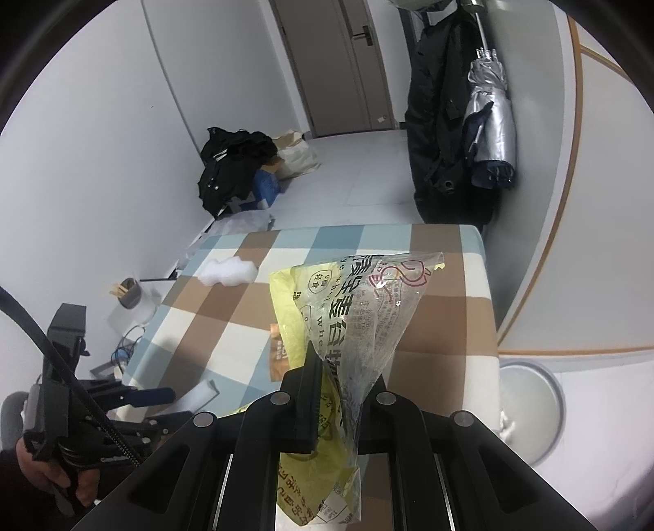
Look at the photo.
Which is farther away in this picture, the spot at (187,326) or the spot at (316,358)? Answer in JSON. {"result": "spot at (187,326)"}
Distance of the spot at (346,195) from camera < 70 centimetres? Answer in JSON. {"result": false}
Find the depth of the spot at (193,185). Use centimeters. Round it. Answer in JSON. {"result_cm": 113}
